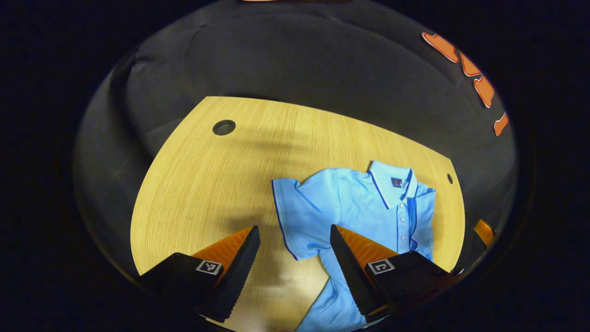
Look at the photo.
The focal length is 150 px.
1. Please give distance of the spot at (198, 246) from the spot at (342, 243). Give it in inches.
About 8.5 in apart.
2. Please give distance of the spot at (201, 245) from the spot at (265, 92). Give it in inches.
About 17.2 in apart.
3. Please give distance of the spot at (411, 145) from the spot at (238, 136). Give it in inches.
About 22.5 in apart.
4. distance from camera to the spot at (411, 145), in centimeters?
I'd say 41.3 cm.
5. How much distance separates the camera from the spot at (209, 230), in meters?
Estimated at 0.191 m.
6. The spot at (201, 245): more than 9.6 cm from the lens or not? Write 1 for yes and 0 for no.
1
